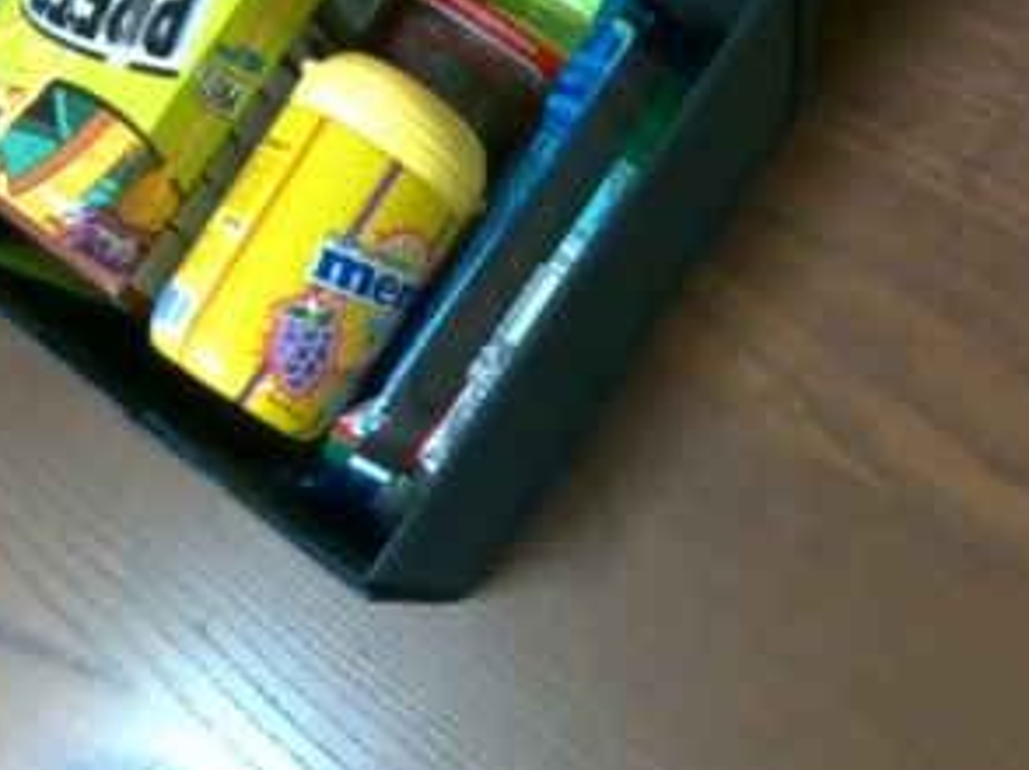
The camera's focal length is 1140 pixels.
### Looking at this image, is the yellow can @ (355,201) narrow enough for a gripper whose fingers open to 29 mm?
No.

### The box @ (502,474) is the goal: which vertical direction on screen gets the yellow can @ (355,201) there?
Down.

